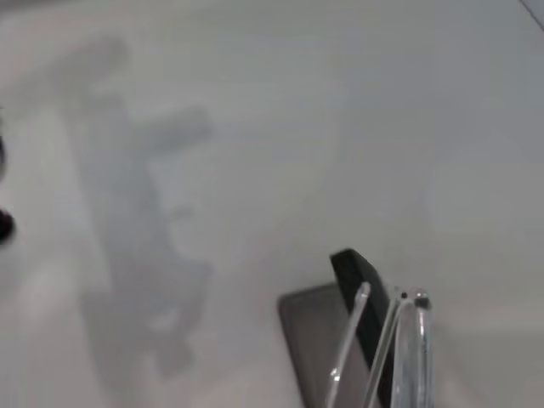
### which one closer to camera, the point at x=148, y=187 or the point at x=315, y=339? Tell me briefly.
The point at x=315, y=339, by the look of it.

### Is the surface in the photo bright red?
No, the surface is a pale grey-white.

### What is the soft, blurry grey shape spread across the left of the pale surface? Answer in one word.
Shadow

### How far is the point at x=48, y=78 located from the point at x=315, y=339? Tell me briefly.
The distance is about 399 mm.

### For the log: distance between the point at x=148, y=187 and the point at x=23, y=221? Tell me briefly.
roughly 111 mm

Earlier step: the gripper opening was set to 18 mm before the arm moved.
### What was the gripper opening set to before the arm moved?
The gripper opening was set to 18 mm.

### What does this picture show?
A pale, slightly shiny surface with a soft grey shadow or reflection on it, and a flat grey item with a dark strip and some clear, shiny pieces near the bottom edge.

